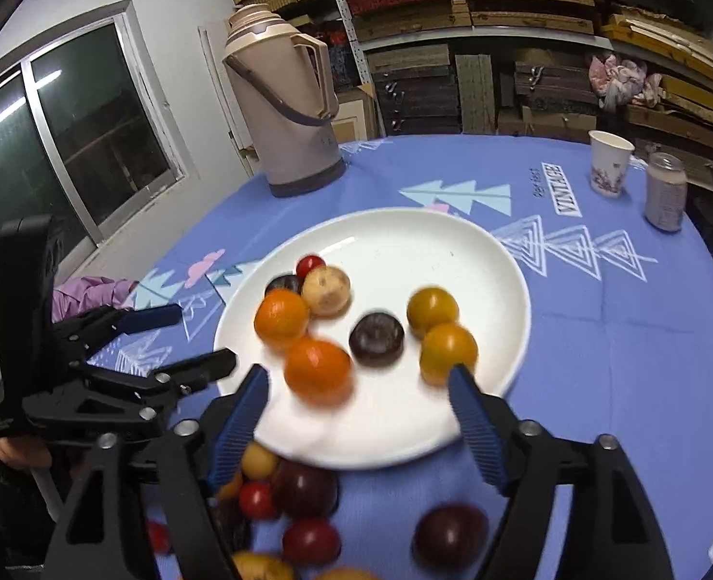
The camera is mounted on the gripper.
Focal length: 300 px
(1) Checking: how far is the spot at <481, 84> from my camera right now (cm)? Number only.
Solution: 99.4
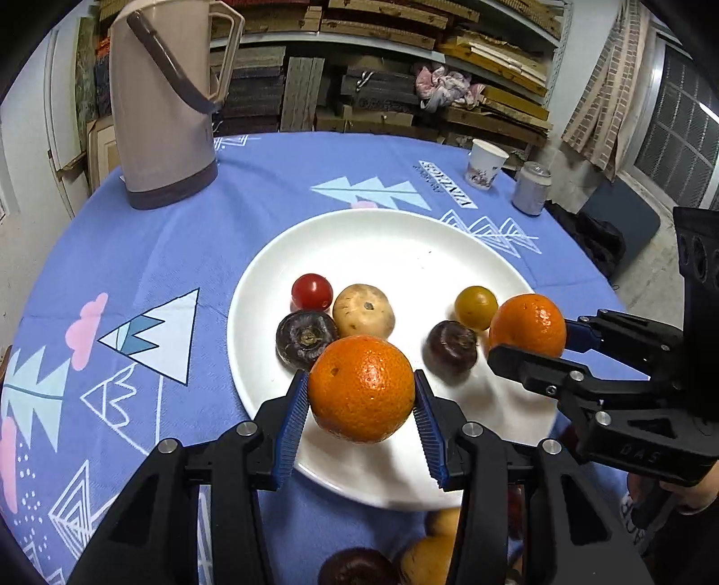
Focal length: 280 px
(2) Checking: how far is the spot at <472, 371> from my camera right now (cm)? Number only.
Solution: 20.0
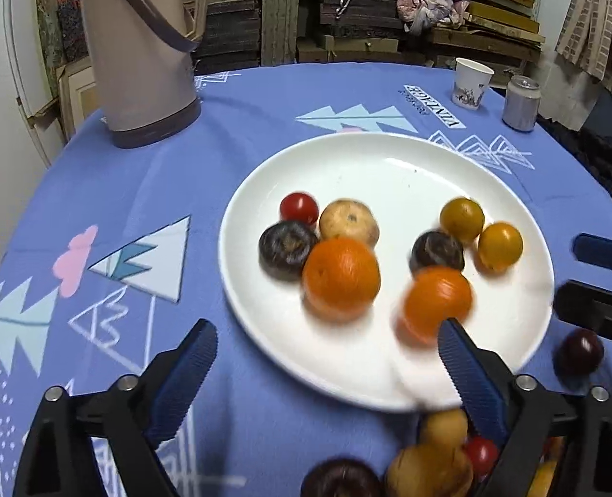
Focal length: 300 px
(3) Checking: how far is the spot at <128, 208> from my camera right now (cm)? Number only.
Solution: 27.8
